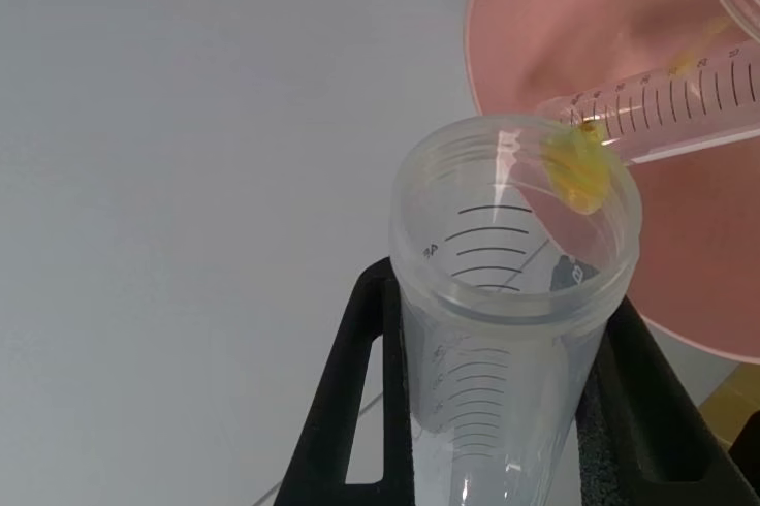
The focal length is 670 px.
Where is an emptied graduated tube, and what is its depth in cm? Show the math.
Pixel: (729, 97)
Edges: (681, 65), (699, 149)
Span in pixels = sqrt((699 - 681)**2 + (149 - 65)**2) = 86 px
Actual span ~ 2.6 cm
Depth = focal length * actual span / span in pixels = 670 * 2.6 / 86 = 20.3 cm
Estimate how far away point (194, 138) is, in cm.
25.5
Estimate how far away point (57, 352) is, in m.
0.27
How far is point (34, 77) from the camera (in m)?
0.21
